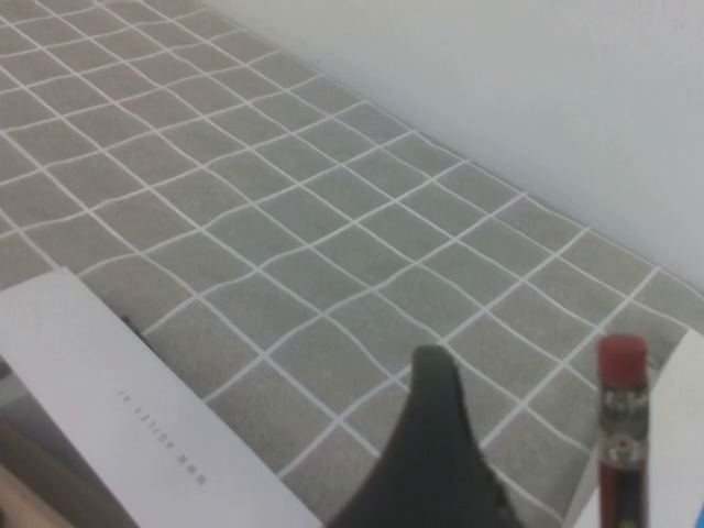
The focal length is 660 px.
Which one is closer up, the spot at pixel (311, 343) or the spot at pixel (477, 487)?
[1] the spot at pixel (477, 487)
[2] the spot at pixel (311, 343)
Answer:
1
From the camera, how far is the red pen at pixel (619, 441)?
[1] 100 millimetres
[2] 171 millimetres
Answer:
1
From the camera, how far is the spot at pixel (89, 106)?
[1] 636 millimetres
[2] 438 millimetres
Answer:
2
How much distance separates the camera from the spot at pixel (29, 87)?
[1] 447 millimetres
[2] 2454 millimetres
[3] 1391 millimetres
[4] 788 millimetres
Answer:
1
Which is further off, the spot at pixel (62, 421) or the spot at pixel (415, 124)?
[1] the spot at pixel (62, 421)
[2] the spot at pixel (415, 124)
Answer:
2
